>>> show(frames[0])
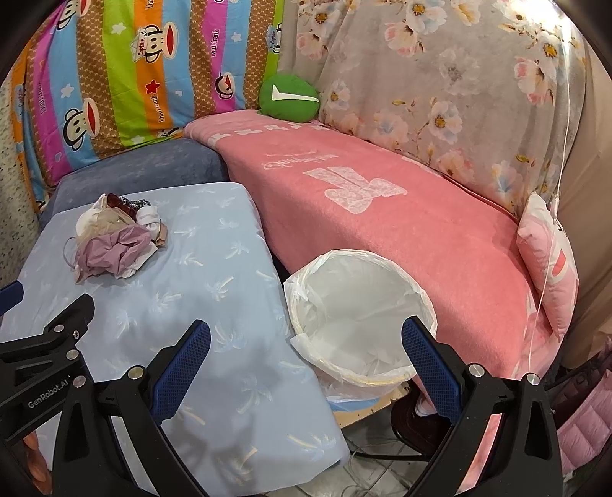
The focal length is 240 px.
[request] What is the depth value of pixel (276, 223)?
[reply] 25.5 inches
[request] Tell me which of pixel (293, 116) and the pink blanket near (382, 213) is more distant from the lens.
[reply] Pixel (293, 116)
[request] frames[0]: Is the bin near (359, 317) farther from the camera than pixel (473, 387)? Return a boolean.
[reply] True
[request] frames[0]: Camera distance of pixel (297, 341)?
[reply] 11.5 inches
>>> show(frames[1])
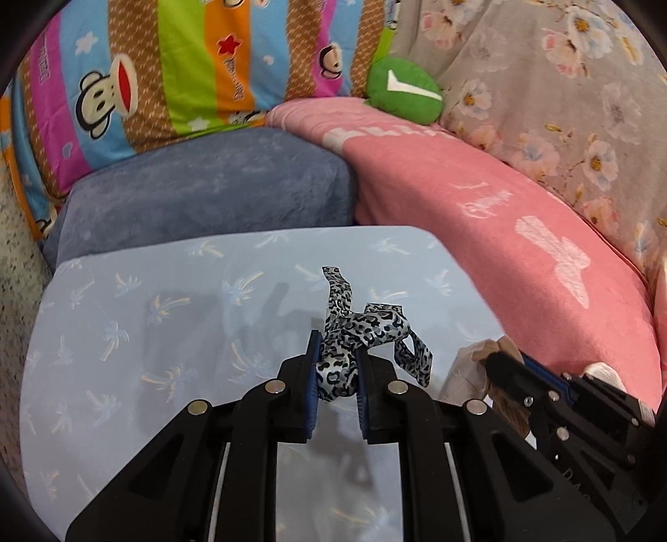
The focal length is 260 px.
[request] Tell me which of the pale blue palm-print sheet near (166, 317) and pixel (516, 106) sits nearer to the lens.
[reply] The pale blue palm-print sheet near (166, 317)
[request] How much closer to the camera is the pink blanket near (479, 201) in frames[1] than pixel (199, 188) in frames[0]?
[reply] 4.9 inches
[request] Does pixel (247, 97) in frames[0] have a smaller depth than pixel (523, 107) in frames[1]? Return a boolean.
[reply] False
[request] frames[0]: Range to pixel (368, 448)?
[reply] 28.7 inches
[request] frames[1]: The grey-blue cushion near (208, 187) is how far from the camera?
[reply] 17.2 inches
